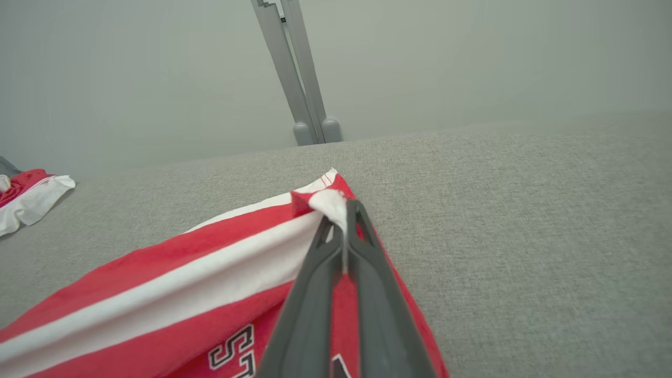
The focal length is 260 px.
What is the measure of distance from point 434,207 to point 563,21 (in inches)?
18.53

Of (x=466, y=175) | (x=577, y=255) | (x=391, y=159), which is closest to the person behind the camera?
(x=577, y=255)

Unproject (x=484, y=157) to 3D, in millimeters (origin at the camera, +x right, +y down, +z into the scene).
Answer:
(136, -27, 237)

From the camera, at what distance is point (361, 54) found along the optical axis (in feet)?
1.58

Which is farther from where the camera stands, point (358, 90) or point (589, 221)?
point (358, 90)

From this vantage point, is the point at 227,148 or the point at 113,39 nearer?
the point at 113,39

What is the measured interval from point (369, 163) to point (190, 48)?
0.46 metres

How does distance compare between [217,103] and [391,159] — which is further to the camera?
[217,103]

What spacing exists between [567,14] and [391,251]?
1.721 ft

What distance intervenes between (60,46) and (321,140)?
1.900 ft

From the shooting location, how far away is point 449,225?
0.615 ft

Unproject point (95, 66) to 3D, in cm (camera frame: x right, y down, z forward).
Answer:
(-51.2, -25.7, 52.9)

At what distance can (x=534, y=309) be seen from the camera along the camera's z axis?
0.461ft

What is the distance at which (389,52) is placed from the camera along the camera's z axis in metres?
0.47

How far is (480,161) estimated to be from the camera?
23.3 cm

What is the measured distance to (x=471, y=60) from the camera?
1.548 feet

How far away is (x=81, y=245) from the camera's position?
9.63 inches

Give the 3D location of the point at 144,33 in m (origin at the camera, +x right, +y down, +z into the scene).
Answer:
(-0.367, -0.293, 0.479)

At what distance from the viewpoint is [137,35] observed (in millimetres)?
481

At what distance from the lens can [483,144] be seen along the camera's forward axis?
25.5 centimetres

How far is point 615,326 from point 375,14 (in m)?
0.48

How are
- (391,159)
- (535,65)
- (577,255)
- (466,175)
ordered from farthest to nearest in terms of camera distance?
(535,65), (391,159), (466,175), (577,255)

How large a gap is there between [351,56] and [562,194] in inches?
16.22
